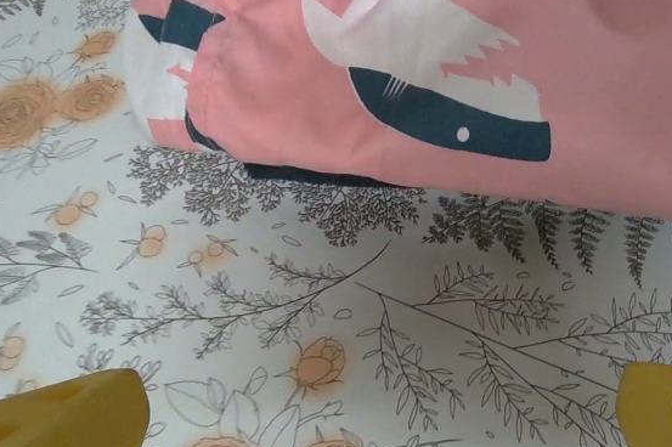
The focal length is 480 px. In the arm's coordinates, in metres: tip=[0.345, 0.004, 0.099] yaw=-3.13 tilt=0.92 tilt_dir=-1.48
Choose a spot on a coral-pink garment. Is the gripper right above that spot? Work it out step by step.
Coral-pink garment: pixel (470, 39)
Going straight down, the gripper lands at: (406, 418)
Error right in the image ≈ 0.027 m
Error up in the image ≈ 0.099 m
Image right, in the arm's axes = (cos(yaw), sin(yaw)) = (cos(-3.13), sin(-3.13)) = (-1.000, -0.012)
Image up, in the arm's axes = (-sin(yaw), cos(yaw)) = (0.012, -1.000)
Move = error right × image right + error up × image up = 0.027 × (-1.000, -0.012) + 0.099 × (0.012, -1.000) = (-0.026, -0.099) m
Target = tip + move = (0.345, 0.004) + (-0.026, -0.099) = (0.319, -0.095) m
Distance to move = √((-0.026)² + (-0.099)²) = 0.102 m
Lined up (within 0.02 m)? 0.102 ≥ 0.02, so no
